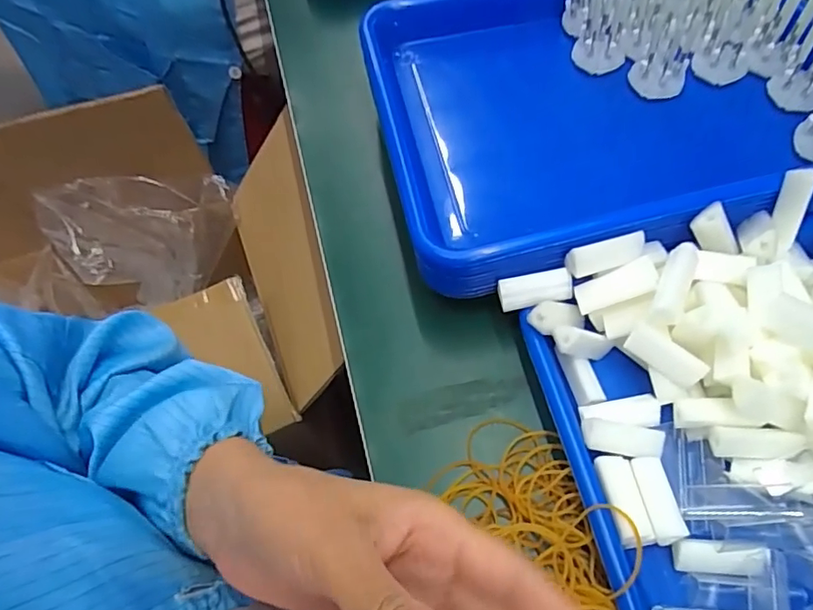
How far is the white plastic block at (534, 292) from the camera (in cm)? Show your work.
Edges: (498, 297), (572, 282)
Physical size: about 4.7 cm
Size in pixels = sqrt((572 - 498)^2 + (297 - 282)^2) = 76 px
Focal length: about 530 px
Depth = focal length * physical size / size in pixels = 530 * 4.7 / 76 = 32.8 cm
